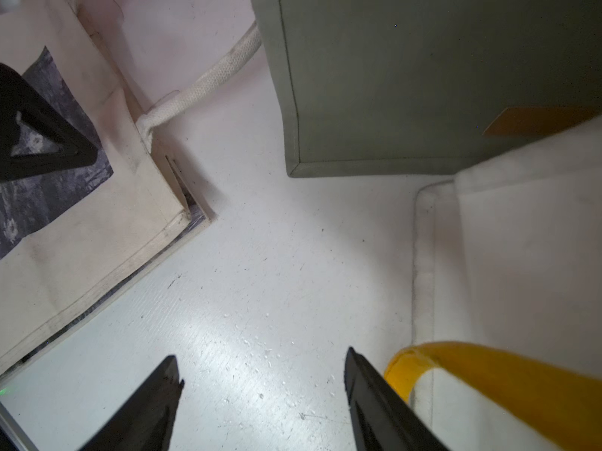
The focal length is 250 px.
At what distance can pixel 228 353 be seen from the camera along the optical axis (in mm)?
227

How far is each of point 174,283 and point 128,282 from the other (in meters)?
0.043

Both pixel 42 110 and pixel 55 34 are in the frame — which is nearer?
pixel 42 110

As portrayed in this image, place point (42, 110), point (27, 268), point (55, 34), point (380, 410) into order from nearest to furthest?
point (380, 410) < point (42, 110) < point (27, 268) < point (55, 34)

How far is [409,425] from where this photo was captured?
0.218 feet

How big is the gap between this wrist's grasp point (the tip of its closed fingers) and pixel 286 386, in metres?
0.152

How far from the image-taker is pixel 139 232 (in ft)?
0.734

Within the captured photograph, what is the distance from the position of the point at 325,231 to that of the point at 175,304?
6.27 inches

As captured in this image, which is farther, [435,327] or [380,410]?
[435,327]

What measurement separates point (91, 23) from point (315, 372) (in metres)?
0.421

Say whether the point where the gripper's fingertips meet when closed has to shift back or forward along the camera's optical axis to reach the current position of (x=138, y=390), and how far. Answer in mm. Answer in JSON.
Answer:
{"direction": "back", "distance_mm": 28}

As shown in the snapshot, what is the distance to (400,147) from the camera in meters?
0.228

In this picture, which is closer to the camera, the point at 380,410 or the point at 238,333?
the point at 380,410

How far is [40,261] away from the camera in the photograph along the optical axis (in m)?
0.217

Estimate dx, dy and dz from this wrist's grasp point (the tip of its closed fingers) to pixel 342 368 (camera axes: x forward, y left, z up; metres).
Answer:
(0.128, -0.046, -0.063)

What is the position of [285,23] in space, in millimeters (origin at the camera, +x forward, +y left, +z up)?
(127, 9, 94)

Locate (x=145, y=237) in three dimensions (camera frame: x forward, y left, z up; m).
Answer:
(0.224, 0.150, -0.011)

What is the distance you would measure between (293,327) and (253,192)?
12.2 cm

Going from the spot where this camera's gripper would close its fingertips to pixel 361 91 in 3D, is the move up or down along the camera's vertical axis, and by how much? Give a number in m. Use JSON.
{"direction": "up", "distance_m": 0.131}

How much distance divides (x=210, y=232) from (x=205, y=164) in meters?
0.065

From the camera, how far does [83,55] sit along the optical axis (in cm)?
24.1

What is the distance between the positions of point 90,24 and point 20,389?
0.384m

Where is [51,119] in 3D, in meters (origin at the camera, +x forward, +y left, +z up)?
(0.170, 0.192, 0.076)

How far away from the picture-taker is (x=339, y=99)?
176mm

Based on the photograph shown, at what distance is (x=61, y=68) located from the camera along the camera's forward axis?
24.2 centimetres

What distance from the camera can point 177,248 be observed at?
0.237m

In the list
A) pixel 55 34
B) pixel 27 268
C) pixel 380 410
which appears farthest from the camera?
pixel 55 34
